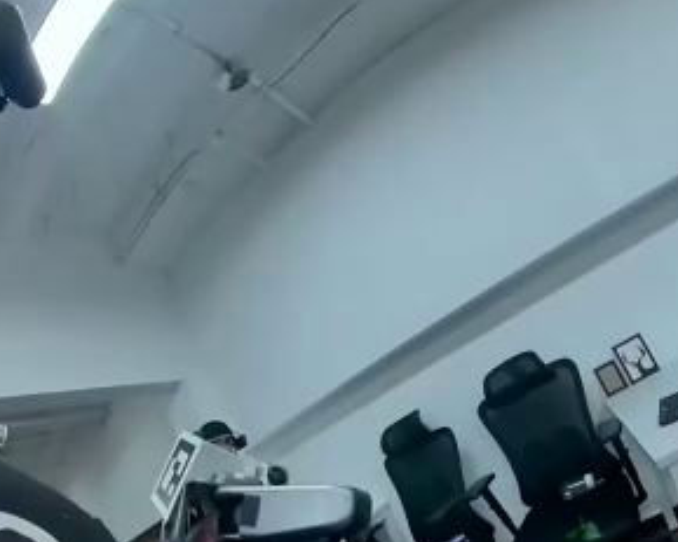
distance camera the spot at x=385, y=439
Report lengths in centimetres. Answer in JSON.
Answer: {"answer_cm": 162.4}
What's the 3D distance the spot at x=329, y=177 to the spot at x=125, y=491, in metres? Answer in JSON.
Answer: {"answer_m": 3.170}
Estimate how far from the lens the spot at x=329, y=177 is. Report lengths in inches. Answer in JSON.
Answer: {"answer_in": 82.6}
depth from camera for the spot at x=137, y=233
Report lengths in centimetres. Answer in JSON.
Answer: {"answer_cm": 240.9}
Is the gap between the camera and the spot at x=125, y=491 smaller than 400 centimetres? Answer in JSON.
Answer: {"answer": true}
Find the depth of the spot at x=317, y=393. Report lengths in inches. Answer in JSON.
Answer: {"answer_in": 73.1}
